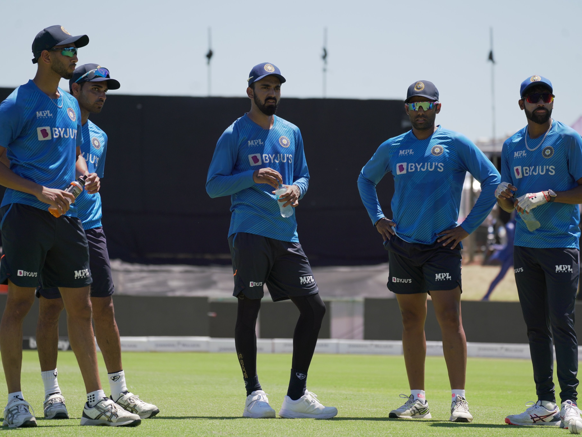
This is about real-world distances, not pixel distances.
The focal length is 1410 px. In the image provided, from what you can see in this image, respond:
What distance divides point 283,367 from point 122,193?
35.3ft

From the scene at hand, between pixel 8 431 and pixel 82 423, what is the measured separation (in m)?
0.75

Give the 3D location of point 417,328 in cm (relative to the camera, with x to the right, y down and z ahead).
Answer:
(83, 72, 924)

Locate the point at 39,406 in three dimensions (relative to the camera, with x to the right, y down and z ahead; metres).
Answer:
(-1.65, 1.23, 9.22)

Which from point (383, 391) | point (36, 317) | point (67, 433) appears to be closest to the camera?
point (67, 433)

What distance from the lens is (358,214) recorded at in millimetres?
27361

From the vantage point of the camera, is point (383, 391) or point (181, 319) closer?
point (383, 391)

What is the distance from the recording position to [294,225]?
30.2 feet

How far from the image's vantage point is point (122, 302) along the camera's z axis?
22.8 m

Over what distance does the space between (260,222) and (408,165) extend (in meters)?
1.12

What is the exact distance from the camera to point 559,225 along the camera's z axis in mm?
8658

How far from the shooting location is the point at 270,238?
29.1 feet

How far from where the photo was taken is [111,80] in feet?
30.7

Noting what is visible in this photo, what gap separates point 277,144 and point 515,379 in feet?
22.8

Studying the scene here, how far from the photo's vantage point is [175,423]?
7.71 metres

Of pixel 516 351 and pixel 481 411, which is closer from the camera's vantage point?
pixel 481 411

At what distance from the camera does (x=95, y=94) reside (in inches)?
364

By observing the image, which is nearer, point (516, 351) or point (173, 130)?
point (516, 351)

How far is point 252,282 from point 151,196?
18874 mm

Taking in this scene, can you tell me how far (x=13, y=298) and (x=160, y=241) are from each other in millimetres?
20031

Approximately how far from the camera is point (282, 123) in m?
9.35

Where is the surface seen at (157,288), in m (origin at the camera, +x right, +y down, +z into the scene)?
(-2.50, 1.31, 26.31)

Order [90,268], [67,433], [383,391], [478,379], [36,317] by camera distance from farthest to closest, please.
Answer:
[36,317] → [478,379] → [383,391] → [90,268] → [67,433]
